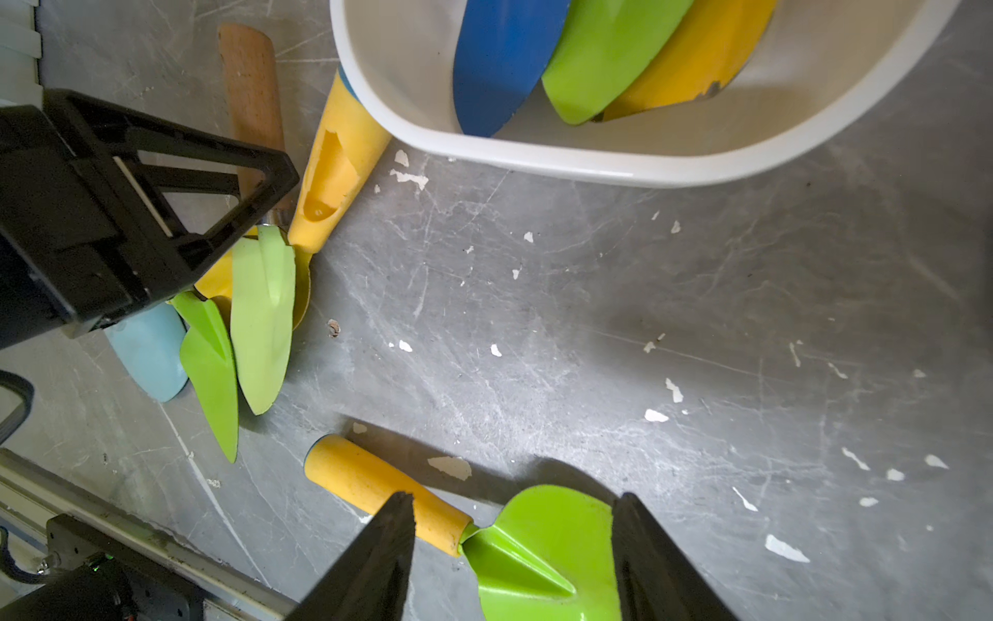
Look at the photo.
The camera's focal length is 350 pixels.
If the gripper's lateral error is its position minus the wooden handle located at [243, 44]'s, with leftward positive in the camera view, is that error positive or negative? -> Negative.
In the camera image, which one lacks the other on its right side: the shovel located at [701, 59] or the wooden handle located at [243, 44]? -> The shovel.
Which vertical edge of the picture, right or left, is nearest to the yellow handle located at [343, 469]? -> Left.
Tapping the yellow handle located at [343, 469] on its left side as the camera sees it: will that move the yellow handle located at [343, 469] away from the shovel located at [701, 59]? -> No.
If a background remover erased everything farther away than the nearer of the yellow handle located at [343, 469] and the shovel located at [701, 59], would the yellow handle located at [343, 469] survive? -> No.
